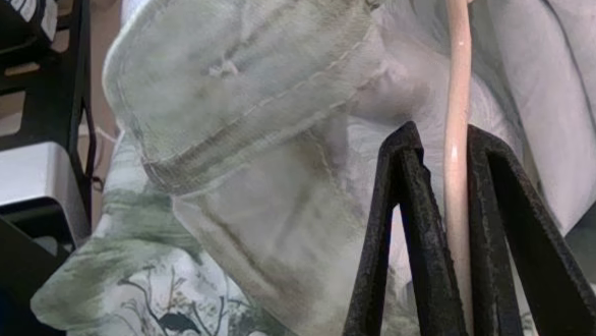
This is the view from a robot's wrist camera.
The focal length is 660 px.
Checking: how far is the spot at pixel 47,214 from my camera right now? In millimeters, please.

The camera is 524 mm from the spot at pixel 47,214.

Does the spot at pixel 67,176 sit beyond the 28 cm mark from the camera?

yes

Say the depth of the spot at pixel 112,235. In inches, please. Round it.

16 in or so.

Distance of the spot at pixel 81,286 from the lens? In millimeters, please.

408 mm, roughly.

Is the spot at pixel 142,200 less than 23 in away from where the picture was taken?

yes

